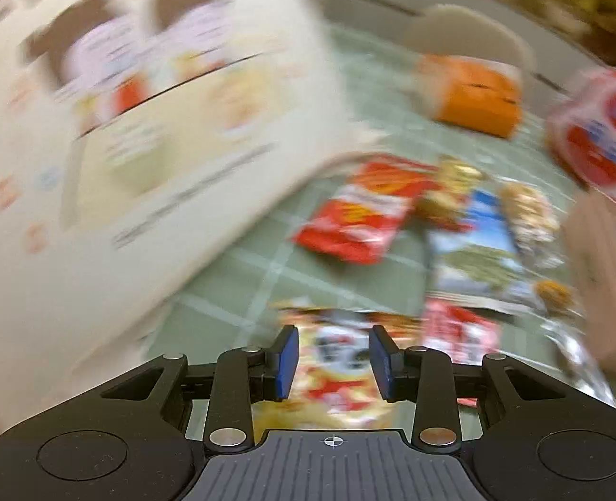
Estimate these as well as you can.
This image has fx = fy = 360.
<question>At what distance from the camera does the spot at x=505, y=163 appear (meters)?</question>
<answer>About 0.408 meters.</answer>
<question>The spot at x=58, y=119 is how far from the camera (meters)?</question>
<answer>Somewhere near 0.122 meters.</answer>
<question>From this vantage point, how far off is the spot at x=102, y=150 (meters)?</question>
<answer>I'd say 0.143 meters.</answer>
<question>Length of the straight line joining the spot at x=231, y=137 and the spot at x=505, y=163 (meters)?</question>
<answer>I'd say 0.370 meters.</answer>
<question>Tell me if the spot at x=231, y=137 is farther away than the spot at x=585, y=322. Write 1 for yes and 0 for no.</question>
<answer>0</answer>
